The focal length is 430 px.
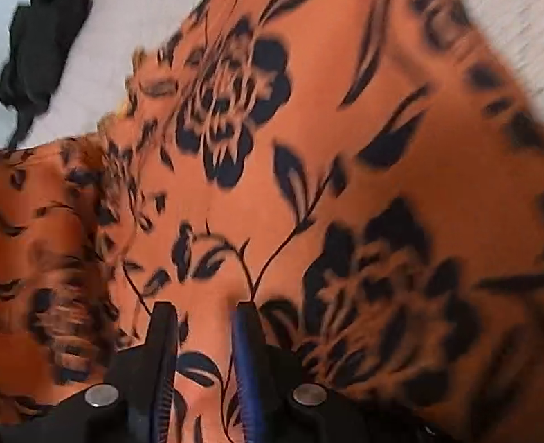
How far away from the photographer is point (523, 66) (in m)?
0.11

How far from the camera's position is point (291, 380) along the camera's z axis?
0.09 meters

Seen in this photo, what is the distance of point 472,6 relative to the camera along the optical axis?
0.12 metres

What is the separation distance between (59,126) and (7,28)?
1.519ft

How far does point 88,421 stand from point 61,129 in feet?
1.90

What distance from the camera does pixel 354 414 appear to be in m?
0.07

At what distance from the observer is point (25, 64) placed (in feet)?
1.68

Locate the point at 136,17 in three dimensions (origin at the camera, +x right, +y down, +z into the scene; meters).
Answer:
(-0.131, -0.206, 0.377)

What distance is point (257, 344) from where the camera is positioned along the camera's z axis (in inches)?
3.86

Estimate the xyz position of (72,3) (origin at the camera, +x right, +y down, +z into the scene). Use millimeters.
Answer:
(-283, -322, 512)

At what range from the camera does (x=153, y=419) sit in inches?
2.92

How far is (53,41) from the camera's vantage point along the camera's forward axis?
0.49 m

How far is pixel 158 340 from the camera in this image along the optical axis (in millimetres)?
99

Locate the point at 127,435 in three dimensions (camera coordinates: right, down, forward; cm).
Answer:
(-2.6, 4.1, 6.9)
